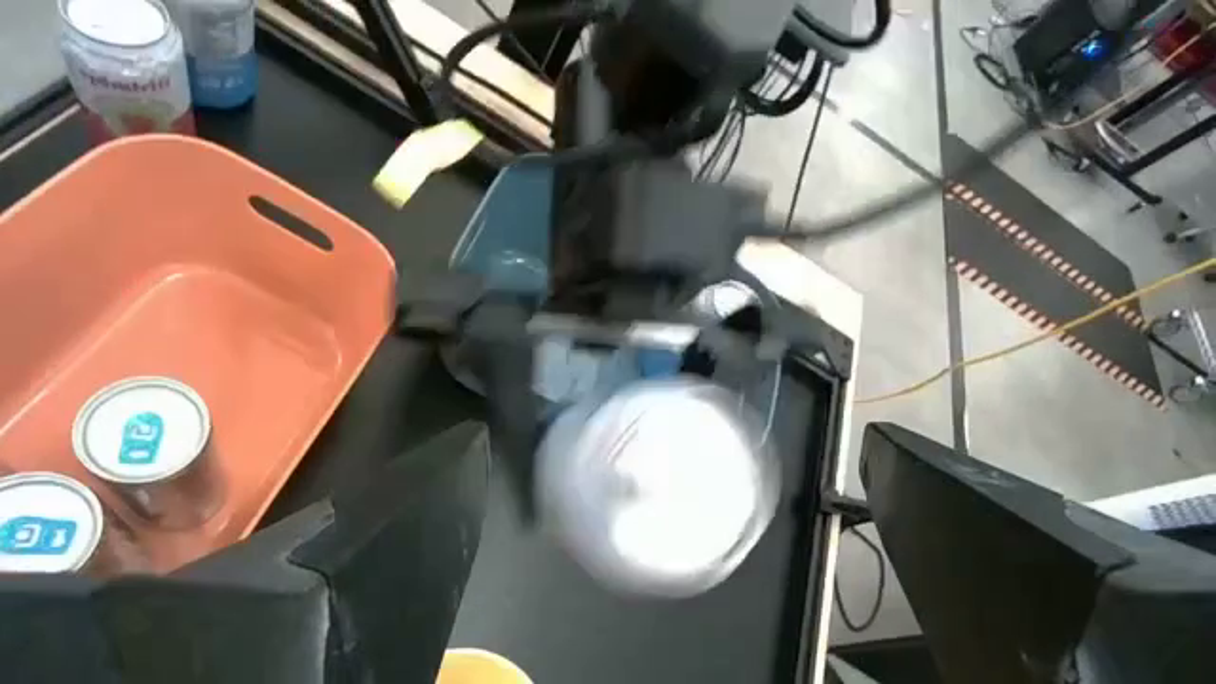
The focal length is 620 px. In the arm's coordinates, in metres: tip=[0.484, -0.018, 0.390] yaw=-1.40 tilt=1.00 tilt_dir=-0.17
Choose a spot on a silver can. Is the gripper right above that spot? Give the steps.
Silver can: pixel (61, 532)
Going straight down, the gripper lands at: (358, 647)
Offset right in the picture ≈ -0.143 m
Offset up in the picture ≈ 0.026 m
Picture right, in the arm's axes = (cos(yaw), sin(yaw)) = (cos(-1.40), sin(-1.40)) = (0.170, -0.985)
Picture up, in the arm's axes = (-sin(yaw), cos(yaw)) = (0.985, 0.170)
Move = offset right · picture right + offset up · picture up = -0.143 · (0.170, -0.985) + 0.026 · (0.985, 0.170) = (0.001, 0.145) m
Goal = tip + move = (0.484, -0.018) + (0.001, 0.145) = (0.485, 0.127) m
Distance to move = √(0.001² + 0.145²) = 0.145 m
Lined up (within 0.02 m)? 0.145 ≥ 0.02, so no
